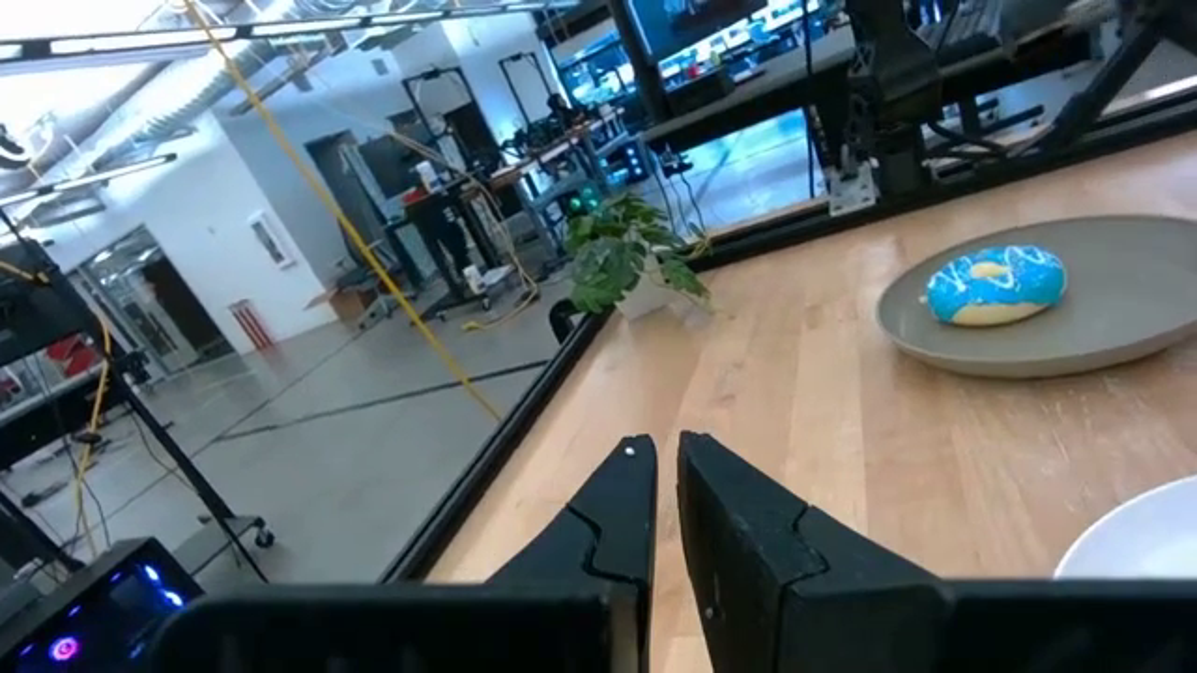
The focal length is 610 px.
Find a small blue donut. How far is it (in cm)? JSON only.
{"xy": [999, 283], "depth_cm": 39.6}
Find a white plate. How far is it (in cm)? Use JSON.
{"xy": [1141, 541], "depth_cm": 23.0}
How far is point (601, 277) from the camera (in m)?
0.683
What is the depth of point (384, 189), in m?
4.820
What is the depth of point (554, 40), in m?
4.443
